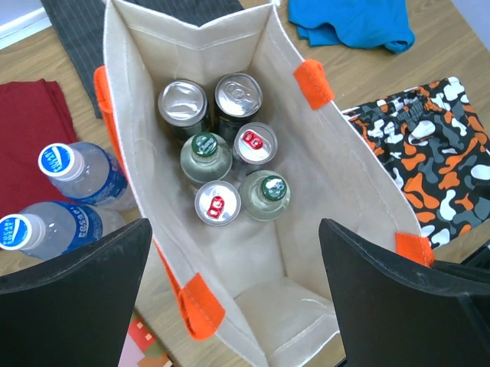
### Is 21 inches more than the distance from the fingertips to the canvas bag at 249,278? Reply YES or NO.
YES

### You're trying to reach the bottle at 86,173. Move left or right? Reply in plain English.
Going by the photo, left.

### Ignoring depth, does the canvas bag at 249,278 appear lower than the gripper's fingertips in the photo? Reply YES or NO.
YES.

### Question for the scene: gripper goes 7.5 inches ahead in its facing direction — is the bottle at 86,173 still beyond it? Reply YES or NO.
NO

